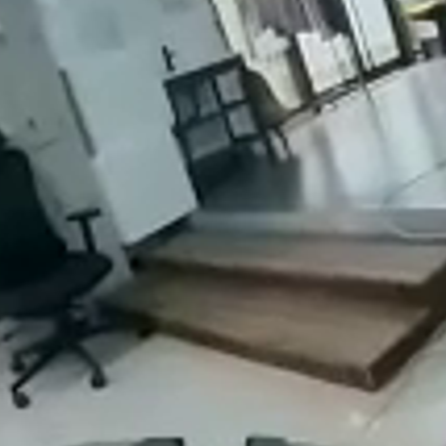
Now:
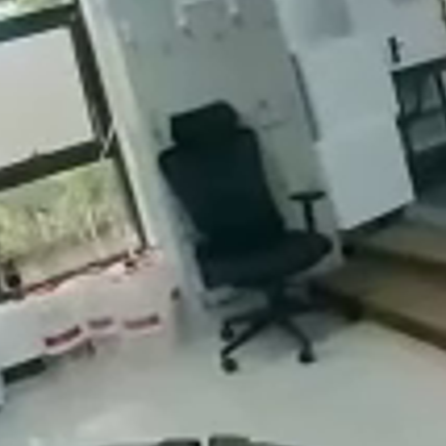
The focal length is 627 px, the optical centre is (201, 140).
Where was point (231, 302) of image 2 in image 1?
[16, 334]
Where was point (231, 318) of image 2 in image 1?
[19, 351]
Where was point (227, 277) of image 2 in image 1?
[7, 308]
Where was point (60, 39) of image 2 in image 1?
out of view
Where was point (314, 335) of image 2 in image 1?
[104, 358]
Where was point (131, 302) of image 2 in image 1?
out of view
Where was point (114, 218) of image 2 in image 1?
out of view
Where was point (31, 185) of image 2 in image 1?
out of view
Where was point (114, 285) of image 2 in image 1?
out of view
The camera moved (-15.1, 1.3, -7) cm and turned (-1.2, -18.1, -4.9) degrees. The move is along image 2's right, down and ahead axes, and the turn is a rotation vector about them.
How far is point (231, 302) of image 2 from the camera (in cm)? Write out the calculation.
In image 1: (16, 334)
Lens distortion: too large to triangulate
Estimated depth ~ 308.8 cm
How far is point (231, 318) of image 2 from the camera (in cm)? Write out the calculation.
In image 1: (19, 351)
Lens distortion: too large to triangulate
Estimated depth ~ 299.2 cm
